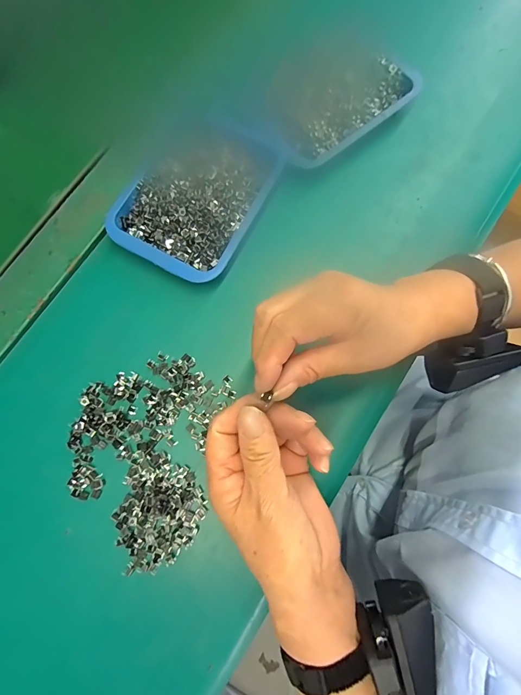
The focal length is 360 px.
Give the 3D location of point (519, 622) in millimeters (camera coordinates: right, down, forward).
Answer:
(121, 128, 169)

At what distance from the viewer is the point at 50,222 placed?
1.115ft

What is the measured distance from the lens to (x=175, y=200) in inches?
12.54

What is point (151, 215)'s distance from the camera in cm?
32.2

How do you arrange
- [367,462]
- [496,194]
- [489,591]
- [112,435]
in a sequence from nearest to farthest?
1. [489,591]
2. [112,435]
3. [496,194]
4. [367,462]

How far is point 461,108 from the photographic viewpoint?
1.184 ft

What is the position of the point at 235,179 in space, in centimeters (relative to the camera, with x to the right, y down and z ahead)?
(-2.3, -15.3, 32.9)

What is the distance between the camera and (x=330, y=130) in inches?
13.24

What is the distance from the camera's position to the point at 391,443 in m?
0.409

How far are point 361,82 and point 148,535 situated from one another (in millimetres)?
436

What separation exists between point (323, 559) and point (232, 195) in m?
0.293

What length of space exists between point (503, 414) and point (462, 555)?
9.7cm

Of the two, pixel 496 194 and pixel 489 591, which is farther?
pixel 496 194

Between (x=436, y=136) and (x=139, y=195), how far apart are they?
0.294 meters

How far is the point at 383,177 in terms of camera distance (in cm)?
34.8

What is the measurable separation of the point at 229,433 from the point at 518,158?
39.7 centimetres

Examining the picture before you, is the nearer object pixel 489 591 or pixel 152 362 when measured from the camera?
pixel 489 591

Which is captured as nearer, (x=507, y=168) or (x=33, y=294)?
(x=33, y=294)

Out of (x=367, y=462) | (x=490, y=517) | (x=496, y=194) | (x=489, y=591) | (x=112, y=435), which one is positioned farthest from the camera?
(x=367, y=462)

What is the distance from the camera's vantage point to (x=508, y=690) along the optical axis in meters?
0.168

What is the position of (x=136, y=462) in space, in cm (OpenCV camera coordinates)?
(-10.2, 9.4, 29.6)

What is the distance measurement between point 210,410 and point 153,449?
0.056 meters

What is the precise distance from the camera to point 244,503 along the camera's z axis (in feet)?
0.681
